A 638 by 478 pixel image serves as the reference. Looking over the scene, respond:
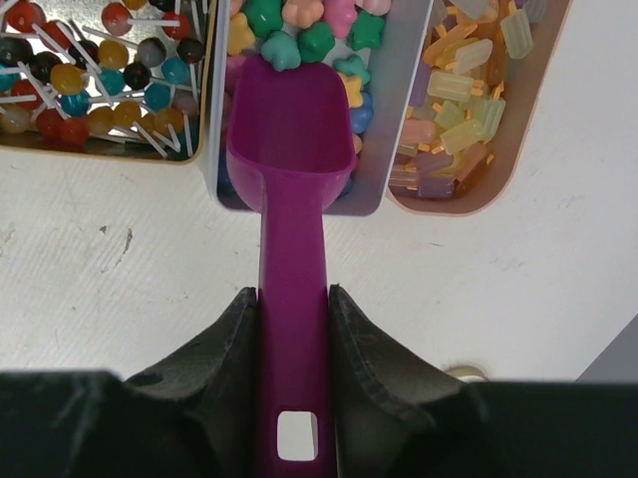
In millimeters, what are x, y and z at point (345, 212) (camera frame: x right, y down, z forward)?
(15, -15, 251)

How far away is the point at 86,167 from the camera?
0.246 m

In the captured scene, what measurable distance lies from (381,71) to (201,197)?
0.135 m

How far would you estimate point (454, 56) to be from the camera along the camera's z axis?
260 millimetres

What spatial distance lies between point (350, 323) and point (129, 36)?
0.666 feet

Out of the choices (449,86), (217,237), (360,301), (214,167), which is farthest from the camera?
(360,301)

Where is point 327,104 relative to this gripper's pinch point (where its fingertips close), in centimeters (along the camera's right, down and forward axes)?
(1.2, -8.4, 5.8)

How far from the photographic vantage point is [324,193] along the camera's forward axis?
16.7 cm

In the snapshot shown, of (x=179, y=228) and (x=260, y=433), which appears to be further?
(x=179, y=228)

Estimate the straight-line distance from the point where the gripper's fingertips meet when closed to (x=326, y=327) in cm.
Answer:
2.6

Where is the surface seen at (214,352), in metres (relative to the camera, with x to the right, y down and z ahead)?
(-0.022, 0.023, 0.087)

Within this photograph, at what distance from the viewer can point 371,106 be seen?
0.866ft

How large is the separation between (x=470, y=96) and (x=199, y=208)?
185 millimetres

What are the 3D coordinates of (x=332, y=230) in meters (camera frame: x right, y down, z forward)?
(0.009, -0.006, 0.316)

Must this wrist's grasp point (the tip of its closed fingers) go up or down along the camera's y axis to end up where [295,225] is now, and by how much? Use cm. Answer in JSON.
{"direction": "up", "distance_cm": 2.4}

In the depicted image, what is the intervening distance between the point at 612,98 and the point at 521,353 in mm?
246

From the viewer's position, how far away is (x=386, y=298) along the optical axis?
0.357 m

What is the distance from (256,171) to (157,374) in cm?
10.7

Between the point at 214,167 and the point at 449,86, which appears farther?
the point at 449,86

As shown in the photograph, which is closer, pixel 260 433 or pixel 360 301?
pixel 260 433

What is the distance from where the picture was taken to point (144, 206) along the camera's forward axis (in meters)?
0.266

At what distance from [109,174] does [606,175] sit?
39.8 cm

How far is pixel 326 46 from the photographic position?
9.35 inches

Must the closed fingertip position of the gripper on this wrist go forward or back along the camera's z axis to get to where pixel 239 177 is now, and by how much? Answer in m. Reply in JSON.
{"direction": "forward", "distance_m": 0.031}

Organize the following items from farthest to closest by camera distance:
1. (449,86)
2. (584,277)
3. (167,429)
(584,277) → (449,86) → (167,429)

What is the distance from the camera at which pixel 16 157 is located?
0.232 metres

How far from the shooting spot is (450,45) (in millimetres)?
259
